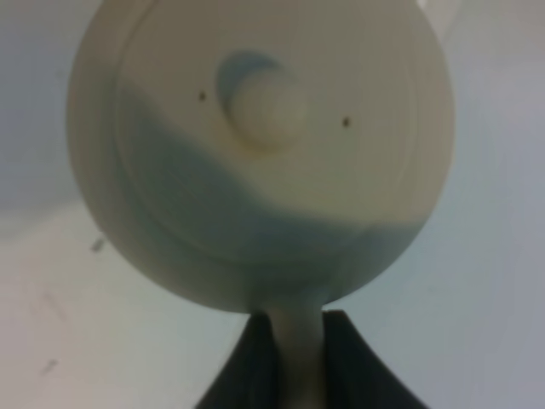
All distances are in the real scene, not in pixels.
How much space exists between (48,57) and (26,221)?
0.198ft

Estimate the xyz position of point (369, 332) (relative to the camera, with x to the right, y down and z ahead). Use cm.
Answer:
(6.3, 8.1, 33.2)

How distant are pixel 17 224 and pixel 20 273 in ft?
0.081

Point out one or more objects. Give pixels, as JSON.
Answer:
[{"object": "brown teapot", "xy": [255, 153]}]

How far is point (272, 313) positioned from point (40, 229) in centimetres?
11.5

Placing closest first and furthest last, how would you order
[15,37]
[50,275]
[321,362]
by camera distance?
[321,362] → [15,37] → [50,275]

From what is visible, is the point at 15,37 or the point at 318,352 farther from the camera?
the point at 15,37

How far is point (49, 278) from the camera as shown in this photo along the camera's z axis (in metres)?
0.206

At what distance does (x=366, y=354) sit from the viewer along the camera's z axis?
95 mm

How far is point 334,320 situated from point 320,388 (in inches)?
0.55

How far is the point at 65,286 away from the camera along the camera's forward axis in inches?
8.47

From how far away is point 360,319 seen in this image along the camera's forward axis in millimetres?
326

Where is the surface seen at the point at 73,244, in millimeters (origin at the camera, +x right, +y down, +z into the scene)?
(-78, 15, 204)

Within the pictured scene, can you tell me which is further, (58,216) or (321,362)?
(58,216)

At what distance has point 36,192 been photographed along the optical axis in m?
0.177

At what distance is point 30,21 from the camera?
0.145 meters

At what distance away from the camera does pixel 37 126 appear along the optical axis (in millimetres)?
163

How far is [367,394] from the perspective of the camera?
8.2 centimetres
